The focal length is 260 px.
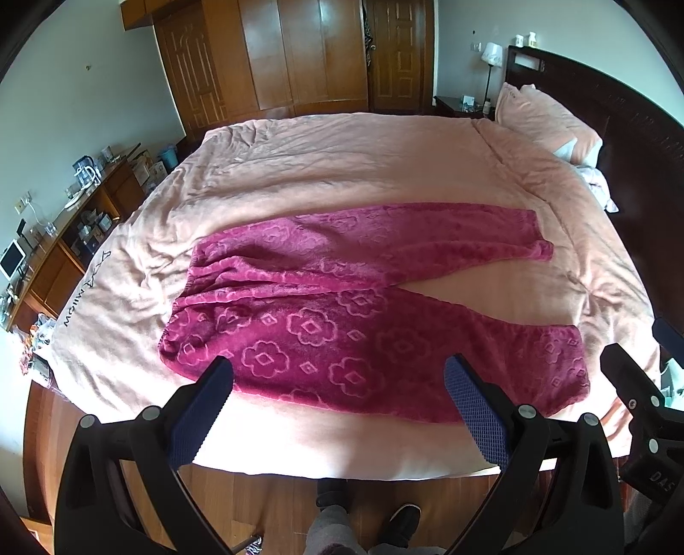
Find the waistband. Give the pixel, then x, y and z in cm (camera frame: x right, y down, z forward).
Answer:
(180, 308), at (-36.0, 5.8, 51.0)

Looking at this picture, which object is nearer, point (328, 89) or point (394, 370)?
point (394, 370)

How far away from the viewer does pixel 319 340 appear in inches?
18.07

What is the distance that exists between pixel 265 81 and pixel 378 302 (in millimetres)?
3009

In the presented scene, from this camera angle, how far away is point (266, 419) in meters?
0.401

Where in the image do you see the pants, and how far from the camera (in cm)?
(325, 308), 49.1 cm

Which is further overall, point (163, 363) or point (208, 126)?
point (208, 126)

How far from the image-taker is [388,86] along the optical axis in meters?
2.800

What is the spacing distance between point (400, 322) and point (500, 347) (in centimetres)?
20.5

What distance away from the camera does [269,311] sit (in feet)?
1.592

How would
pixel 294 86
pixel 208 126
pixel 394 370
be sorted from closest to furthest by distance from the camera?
1. pixel 394 370
2. pixel 294 86
3. pixel 208 126

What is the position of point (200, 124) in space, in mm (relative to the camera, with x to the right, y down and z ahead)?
(-2046, -2300, 2918)

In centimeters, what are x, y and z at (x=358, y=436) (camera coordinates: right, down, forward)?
(2.9, 25.7, 38.3)

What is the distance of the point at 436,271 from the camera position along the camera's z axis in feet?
1.711

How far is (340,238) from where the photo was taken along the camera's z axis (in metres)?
0.580

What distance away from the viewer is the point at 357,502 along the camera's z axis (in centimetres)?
71.5

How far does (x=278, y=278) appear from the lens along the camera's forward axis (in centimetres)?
51.2

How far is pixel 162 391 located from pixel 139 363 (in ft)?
0.350

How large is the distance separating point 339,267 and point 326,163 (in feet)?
1.962
